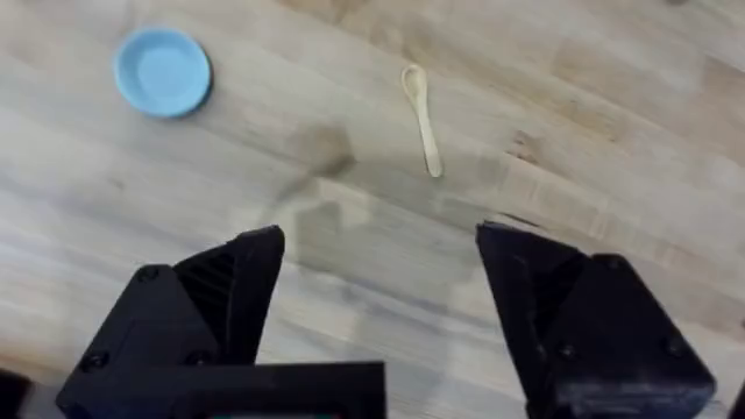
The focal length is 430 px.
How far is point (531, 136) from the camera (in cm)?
43.8
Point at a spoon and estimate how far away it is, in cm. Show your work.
Pixel: (414, 75)
Endpoints: (411, 64), (431, 175)
Size in the image = sqrt((431 - 411)^2 + (175 - 64)^2) = 113 px
Real size: about 11.0 cm
Distance from the camera = focal length * real size / size in the image = 430 * 11.0 / 113 = 41.9 cm
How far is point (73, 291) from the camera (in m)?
0.388
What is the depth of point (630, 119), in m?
0.453
